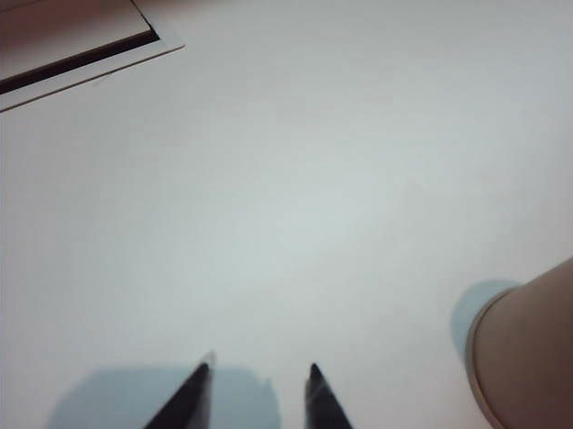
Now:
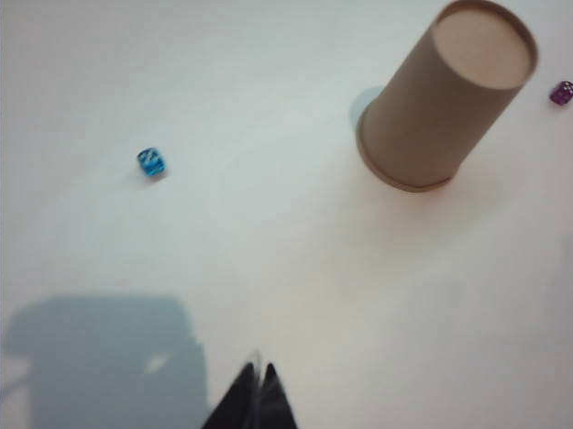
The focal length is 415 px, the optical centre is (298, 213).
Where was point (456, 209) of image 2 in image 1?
out of view
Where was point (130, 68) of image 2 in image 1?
[137, 278]
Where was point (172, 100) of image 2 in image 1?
[190, 323]
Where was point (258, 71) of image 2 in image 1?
[310, 267]
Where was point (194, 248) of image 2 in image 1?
out of view
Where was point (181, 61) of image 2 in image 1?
[206, 262]
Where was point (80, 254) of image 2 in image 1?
out of view
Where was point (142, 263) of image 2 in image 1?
out of view
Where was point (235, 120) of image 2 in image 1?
[277, 350]
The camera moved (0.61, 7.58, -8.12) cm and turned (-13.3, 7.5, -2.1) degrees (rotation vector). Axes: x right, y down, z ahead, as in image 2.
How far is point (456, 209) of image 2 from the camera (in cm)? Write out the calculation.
Match in image 1: out of view, so can't triangulate
Estimated depth ≈ 27.0 cm
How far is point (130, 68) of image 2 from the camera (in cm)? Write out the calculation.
Match in image 1: (137, 278)
Lens distortion: small
With the camera's turn undone = (137, 278) rotated by (13.3, -7.5, 2.1) degrees = (72, 175)
Shift in y = 175 − 68 = 107 px
Pixels from centre = 175 − 213 = -38 px
Depth = (focal length × move down − pixels from centre × move ahead) ÷ shift = (415 × 7.58 − (-38) × (-8.12)) ÷ 107 = (3145.7 − 308.56) ÷ 107 = 2837.14 ÷ 107 = 26.5 cm
